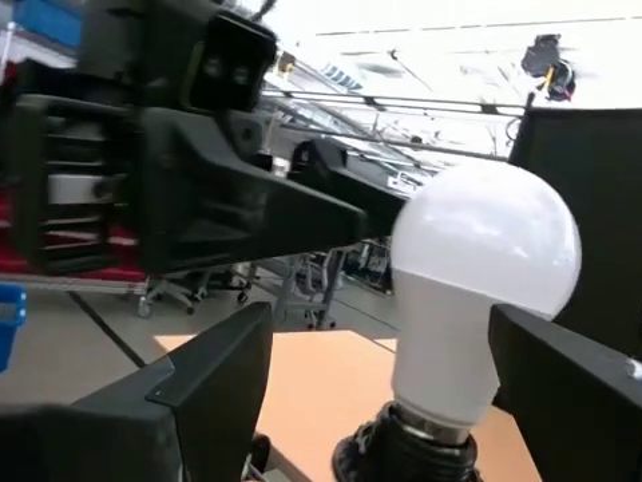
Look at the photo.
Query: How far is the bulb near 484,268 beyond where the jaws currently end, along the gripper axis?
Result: 0.019 meters
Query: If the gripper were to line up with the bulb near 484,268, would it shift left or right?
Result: right
